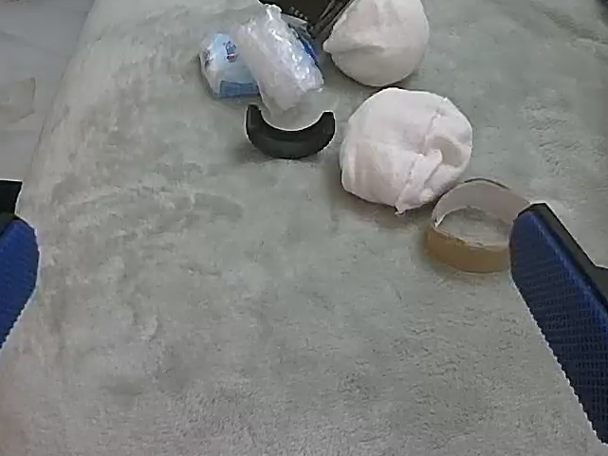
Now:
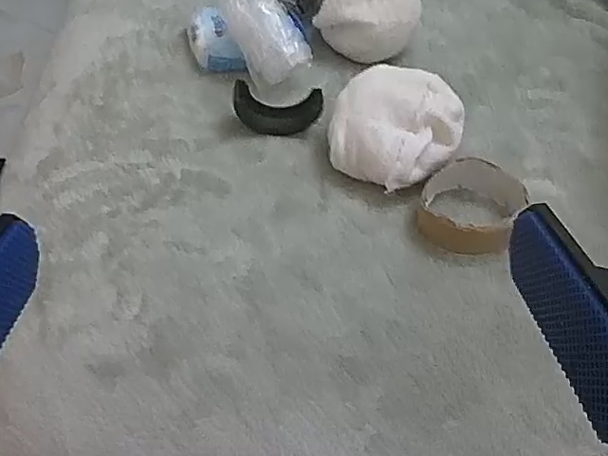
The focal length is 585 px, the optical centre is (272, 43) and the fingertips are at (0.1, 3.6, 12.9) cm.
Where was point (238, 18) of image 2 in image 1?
[250, 44]
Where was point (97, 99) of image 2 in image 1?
[111, 125]
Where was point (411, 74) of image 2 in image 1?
[419, 97]
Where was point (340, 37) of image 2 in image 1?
[350, 62]
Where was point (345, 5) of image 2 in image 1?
[355, 30]
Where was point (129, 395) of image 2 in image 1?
[145, 413]
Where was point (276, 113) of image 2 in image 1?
[288, 137]
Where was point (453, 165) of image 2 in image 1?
[462, 186]
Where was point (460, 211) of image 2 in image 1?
[469, 231]
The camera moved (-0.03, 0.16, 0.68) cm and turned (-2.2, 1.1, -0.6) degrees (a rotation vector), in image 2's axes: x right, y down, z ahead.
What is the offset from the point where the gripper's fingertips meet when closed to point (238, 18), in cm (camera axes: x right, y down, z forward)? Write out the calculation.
Match in image 1: (250, 44)
Lens distortion: small
With the camera's turn undone = (250, 44) rotated by (2.2, -1.1, 0.6) degrees = (239, 21)
Parallax in y = 21 - 18 = 3 px, too small to triangulate
Depth ≈ 35.5 cm
Right of the camera = (x - centre x) * depth / focal length = (238 - 272) * 35.5 / 585 = -2.1 cm
Down from the camera = (y - centre y) * depth / focal length = (18 - 43) * 35.5 / 585 = -1.5 cm
From the fingertips = (right, down, depth) - fingertips = (-2.1, -1.5, 35.5) - (0.1, 3.6, 12.9) = (-2.2, -5.1, 22.6) cm
Would closing now pinch that exact spot? no
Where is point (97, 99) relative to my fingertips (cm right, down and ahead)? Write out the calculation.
Match in image 1: (111, 125)
Lens distortion: small
With the camera's turn undone = (111, 125) rotated by (2.2, -1.1, 0.6) degrees = (99, 101)
Parallax in x = 99 - 97 = 2 px, too small to triangulate
Depth ≈ 35.9 cm
Right of the camera ≈ -11.1 cm
Down from the camera ≈ 3.5 cm
From the fingertips = (right, down, depth) - fingertips = (-11.1, 3.5, 35.9) - (0.1, 3.6, 12.9) = (-11.2, -0.1, 23.0) cm
Would closing now pinch that exact spot? no
